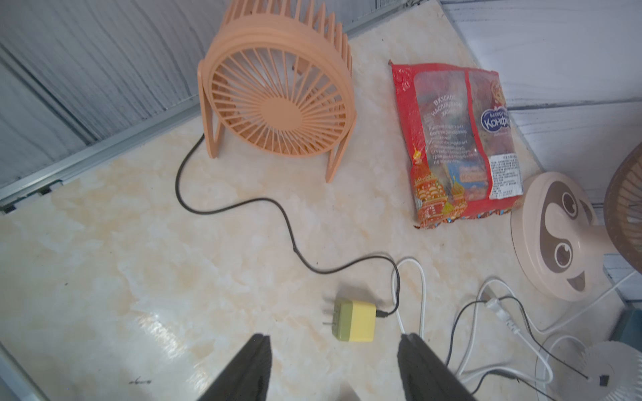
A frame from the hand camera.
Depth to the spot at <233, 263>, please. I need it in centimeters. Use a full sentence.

The spot at <233, 263> lies at roughly 24.9 centimetres from the camera.

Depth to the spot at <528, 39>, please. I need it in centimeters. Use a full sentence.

The spot at <528, 39> lies at roughly 34.6 centimetres from the camera.

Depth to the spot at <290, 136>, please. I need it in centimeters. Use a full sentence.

The spot at <290, 136> lies at roughly 22.5 centimetres from the camera.

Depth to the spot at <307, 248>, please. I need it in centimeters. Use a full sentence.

The spot at <307, 248> lies at roughly 27.7 centimetres from the camera.

